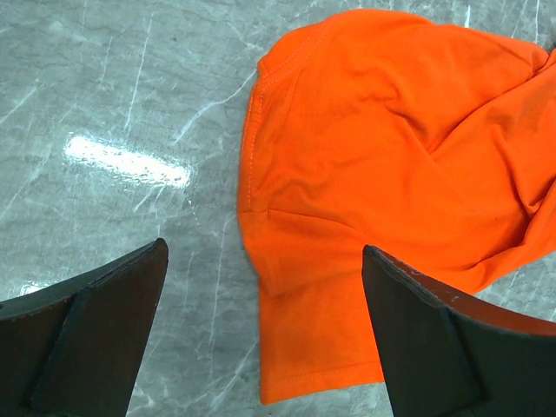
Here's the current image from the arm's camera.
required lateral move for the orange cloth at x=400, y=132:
Right.
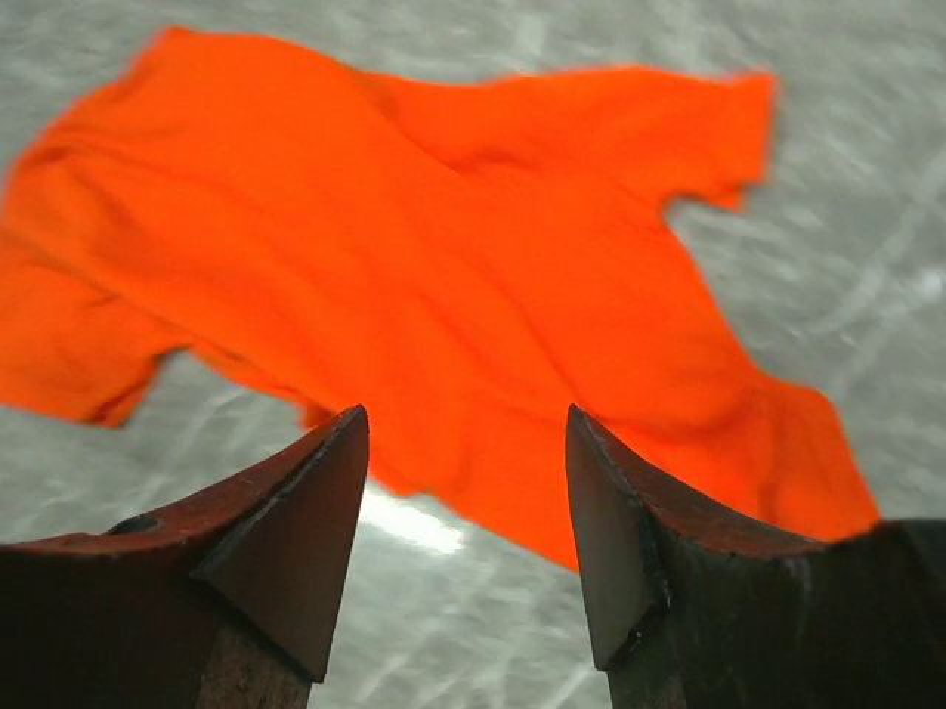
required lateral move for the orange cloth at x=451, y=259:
Left.
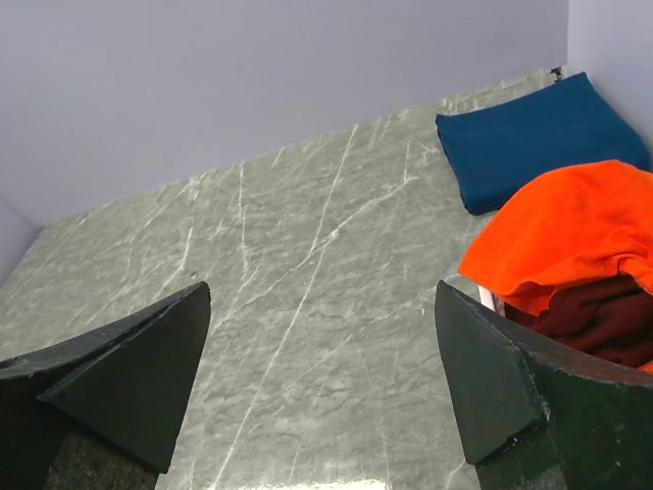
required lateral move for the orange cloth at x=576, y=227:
Right.
